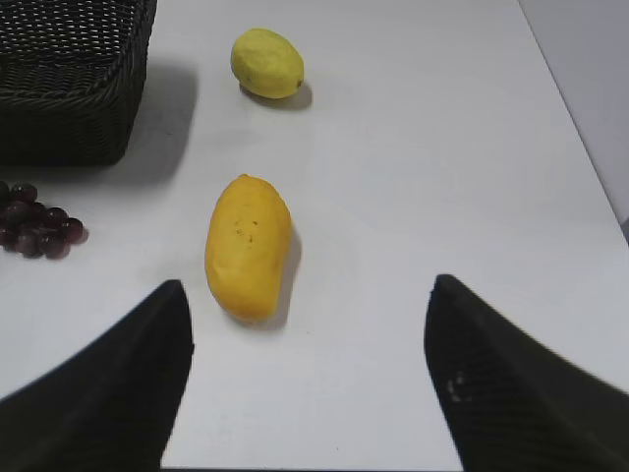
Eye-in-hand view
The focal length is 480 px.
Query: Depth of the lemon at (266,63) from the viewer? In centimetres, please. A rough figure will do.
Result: 47 cm.
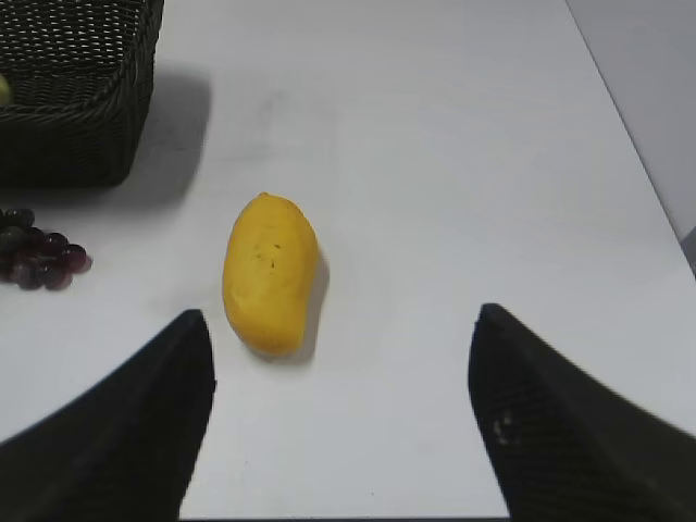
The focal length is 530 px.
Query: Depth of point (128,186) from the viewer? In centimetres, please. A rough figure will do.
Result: 45 cm.
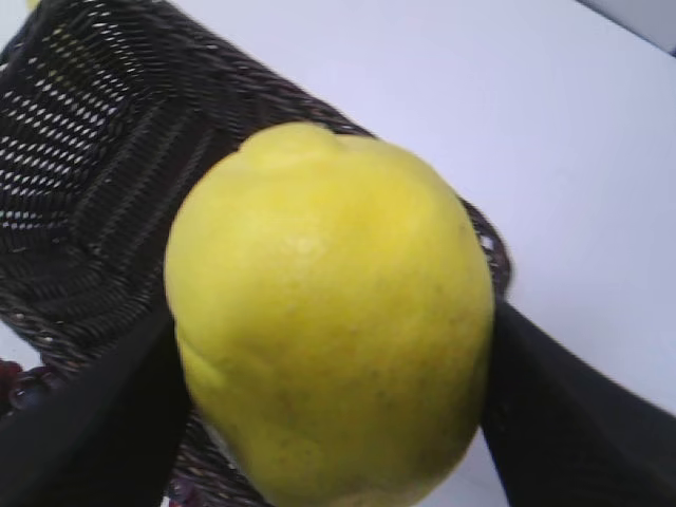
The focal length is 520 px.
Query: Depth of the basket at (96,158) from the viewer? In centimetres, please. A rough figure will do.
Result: 37 cm.
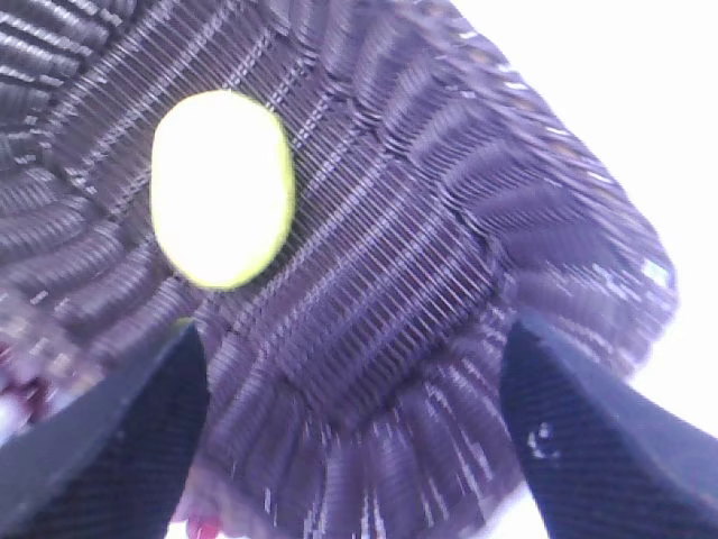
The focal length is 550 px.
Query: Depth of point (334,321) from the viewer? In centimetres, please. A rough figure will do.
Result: 29 cm.
